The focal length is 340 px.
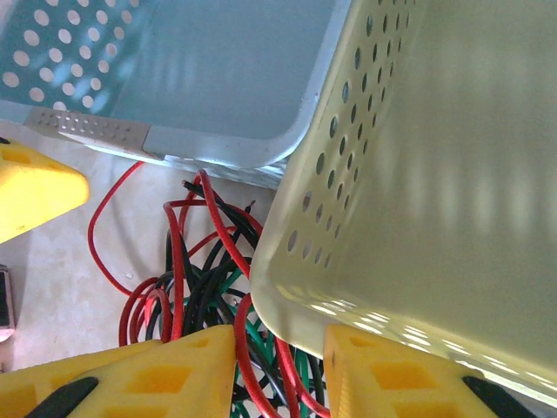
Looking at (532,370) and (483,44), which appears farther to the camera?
(483,44)

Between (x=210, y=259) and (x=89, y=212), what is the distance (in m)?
0.12

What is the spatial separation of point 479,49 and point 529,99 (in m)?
0.04

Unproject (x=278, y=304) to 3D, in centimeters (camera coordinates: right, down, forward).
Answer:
(0.0, 2.7, 10.2)

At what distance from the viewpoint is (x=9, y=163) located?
13.8 centimetres

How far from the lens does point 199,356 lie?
7.2cm

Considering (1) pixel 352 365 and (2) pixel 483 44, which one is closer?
(1) pixel 352 365

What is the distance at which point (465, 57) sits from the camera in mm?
184

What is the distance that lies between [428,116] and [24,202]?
201 millimetres

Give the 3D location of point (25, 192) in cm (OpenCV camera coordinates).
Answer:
(-11.0, -0.9, 14.8)

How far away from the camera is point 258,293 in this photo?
4.12 inches

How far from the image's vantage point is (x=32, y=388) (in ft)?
0.23

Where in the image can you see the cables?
(200, 271)

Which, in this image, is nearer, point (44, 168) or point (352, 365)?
point (352, 365)

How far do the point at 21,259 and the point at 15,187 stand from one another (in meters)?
0.15

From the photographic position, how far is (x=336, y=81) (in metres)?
0.12

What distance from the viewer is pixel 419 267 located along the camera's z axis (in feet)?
0.55

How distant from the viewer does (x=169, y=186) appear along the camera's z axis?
233mm
